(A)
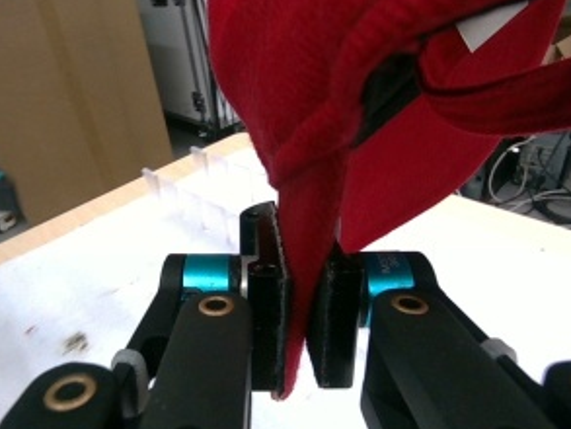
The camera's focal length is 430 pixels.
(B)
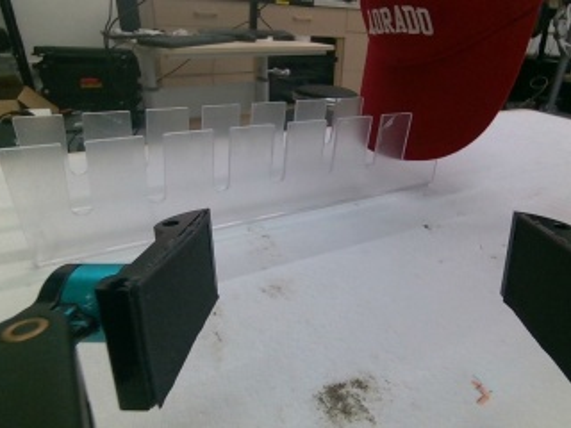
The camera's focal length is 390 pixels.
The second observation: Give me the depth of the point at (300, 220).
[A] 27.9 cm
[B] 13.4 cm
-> [A]
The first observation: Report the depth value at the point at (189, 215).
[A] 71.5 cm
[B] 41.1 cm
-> [B]
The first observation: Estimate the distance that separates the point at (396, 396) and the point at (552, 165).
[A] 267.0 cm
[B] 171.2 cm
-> [B]
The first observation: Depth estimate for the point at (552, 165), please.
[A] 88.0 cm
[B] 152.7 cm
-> [B]
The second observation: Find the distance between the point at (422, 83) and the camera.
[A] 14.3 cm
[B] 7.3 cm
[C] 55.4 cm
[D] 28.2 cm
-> [D]
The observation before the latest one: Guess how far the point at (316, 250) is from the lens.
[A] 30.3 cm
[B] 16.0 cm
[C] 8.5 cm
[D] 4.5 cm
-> [C]
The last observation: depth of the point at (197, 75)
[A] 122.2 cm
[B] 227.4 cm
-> [B]
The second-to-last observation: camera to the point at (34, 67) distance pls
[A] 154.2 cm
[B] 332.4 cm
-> [A]
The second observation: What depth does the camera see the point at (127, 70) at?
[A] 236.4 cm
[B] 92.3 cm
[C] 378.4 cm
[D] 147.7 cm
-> [A]
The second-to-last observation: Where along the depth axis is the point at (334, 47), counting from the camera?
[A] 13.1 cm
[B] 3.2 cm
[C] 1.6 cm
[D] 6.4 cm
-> [D]
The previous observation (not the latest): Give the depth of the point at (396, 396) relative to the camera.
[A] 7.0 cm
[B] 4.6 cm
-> [A]
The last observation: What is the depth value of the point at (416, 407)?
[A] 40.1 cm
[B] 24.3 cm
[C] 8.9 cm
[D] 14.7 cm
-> [D]
